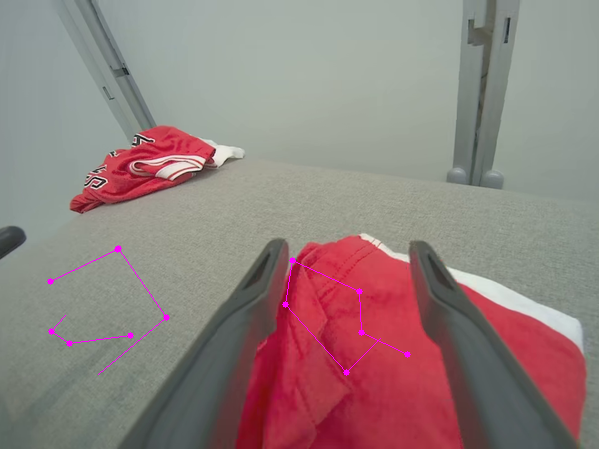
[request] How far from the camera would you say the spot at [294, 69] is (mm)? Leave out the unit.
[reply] 684
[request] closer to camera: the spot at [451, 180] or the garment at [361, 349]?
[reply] garment at [361, 349]
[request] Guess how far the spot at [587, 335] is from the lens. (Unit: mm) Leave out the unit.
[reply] 169
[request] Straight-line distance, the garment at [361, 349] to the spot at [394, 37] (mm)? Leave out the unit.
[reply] 577
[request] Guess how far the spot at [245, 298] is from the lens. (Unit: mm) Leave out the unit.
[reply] 82
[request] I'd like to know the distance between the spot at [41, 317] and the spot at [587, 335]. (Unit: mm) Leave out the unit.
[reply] 466
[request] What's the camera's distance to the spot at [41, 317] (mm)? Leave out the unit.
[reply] 328
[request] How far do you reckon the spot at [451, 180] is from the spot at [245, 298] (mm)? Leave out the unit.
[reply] 651
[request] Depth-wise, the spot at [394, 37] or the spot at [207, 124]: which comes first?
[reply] spot at [394, 37]
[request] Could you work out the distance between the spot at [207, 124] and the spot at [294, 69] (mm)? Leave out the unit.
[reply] 390
